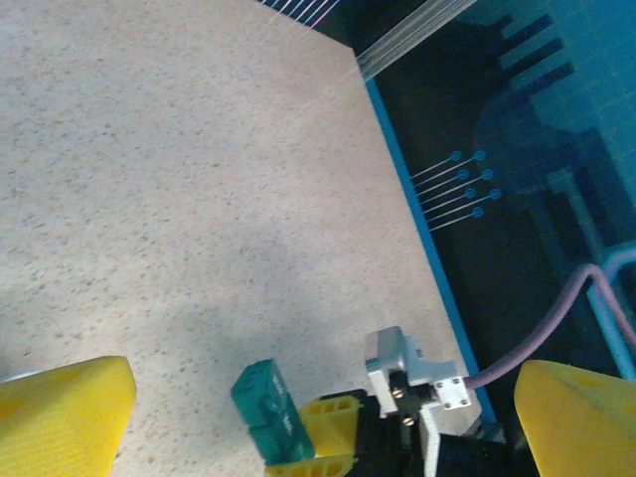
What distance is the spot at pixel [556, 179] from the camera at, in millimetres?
approximately 608 mm
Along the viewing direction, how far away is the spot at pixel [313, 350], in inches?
approximately 16.6 in
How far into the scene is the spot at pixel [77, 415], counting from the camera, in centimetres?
approximately 7.3 cm
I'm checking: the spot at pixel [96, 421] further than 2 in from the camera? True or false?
true
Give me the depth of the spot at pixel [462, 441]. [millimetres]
approximately 253 mm
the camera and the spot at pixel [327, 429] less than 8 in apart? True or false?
false
